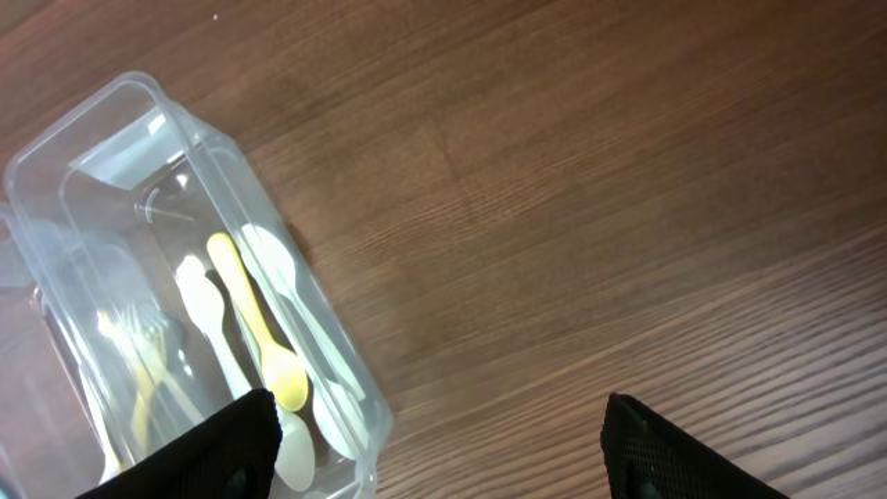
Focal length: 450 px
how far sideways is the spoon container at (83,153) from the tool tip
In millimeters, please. 263 mm to the left
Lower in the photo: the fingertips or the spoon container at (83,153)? the fingertips
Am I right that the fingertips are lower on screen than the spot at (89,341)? yes
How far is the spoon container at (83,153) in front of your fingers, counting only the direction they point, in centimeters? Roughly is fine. 25 cm
